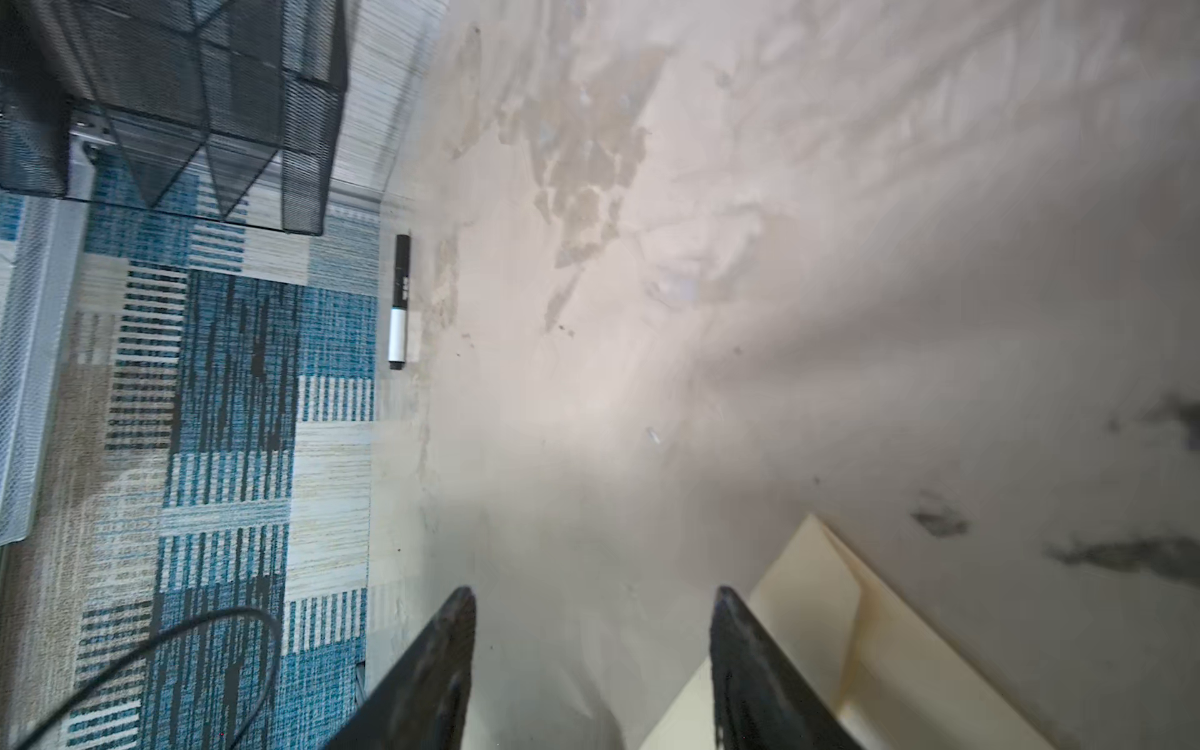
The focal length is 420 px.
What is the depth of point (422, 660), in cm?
7.1
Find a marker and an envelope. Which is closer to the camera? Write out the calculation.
Marker: at (397, 329), depth ≈ 48.1 cm
Envelope: at (897, 685), depth ≈ 8.5 cm
Depths: 8.5 < 48.1
Closer to the camera: envelope
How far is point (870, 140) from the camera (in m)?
0.10
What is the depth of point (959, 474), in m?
0.08
